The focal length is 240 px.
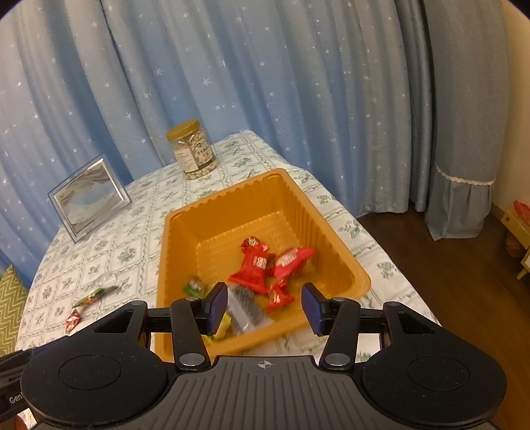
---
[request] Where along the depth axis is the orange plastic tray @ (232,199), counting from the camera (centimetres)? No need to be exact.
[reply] approximately 40 centimeters
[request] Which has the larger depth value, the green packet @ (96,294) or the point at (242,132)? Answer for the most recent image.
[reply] the point at (242,132)
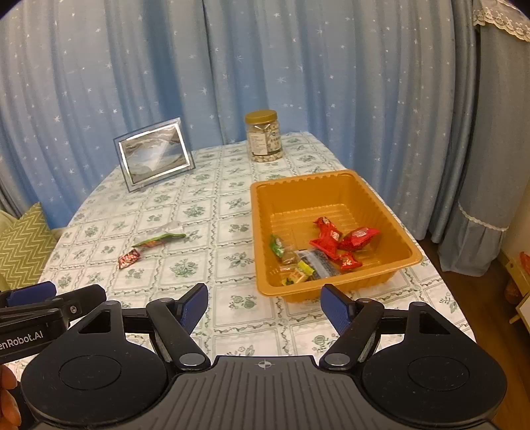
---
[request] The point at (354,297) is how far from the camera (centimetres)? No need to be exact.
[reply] approximately 32 centimeters
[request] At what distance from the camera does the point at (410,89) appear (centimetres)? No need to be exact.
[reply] approximately 89 centimeters
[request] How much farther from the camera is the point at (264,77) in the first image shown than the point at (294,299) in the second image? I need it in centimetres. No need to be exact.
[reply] 49 centimeters
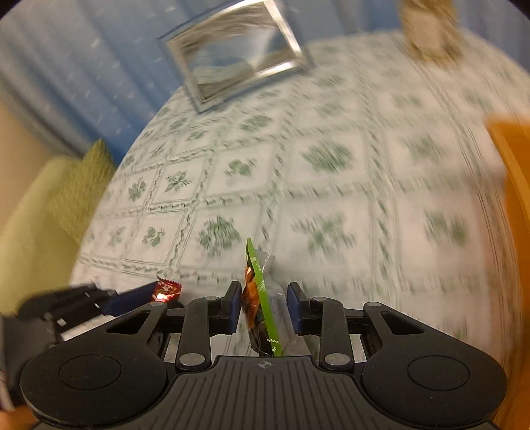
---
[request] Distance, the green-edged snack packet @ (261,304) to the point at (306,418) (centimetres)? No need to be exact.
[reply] approximately 8 centimeters
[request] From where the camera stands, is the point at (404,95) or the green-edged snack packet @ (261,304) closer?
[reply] the green-edged snack packet @ (261,304)
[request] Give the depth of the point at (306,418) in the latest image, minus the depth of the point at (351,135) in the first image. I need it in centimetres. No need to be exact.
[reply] -102 centimeters
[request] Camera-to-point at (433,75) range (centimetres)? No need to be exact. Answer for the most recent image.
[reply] approximately 23 centimeters
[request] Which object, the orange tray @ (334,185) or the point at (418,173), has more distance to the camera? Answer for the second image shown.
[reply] the point at (418,173)
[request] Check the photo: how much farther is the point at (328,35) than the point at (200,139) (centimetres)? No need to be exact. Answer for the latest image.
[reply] approximately 9 centimeters
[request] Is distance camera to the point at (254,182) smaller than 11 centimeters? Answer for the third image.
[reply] no
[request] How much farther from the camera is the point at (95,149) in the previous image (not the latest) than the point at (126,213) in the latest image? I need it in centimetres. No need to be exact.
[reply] 54 centimeters
